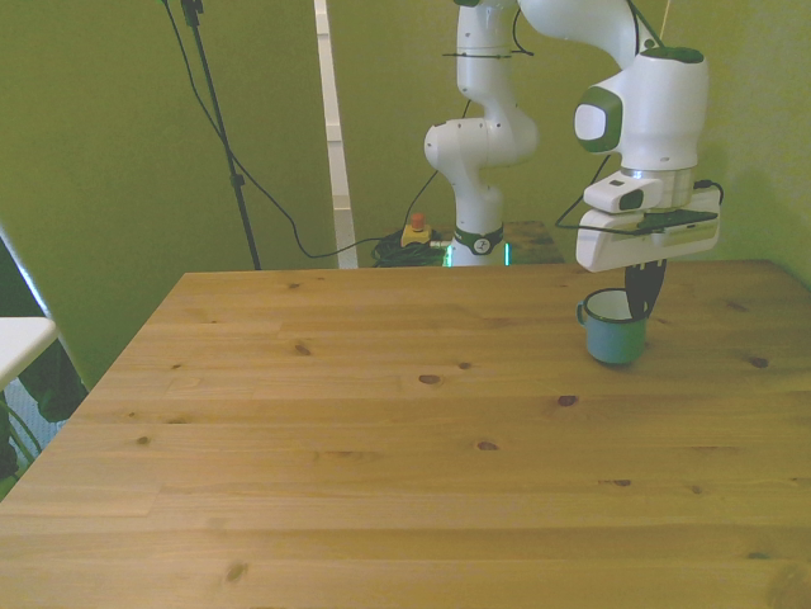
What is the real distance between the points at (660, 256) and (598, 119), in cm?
20.0
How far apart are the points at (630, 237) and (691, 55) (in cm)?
21.2
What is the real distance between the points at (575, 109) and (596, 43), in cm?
16.3
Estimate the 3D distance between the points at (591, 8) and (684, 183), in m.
0.31
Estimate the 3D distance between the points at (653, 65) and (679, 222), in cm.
20.2
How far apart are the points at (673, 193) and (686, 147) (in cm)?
5.3
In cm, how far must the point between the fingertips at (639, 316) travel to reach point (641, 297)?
3.9
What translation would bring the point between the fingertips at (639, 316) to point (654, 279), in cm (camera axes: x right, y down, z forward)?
0.5, -5.1, -3.3
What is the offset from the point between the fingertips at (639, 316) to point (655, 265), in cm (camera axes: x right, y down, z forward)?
0.3, -7.0, -4.2
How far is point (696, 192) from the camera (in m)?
0.65
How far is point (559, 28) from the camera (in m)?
0.74
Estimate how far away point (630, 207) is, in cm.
60.5
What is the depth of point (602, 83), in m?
0.65
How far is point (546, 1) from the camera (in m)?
0.72
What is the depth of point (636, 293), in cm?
68.6
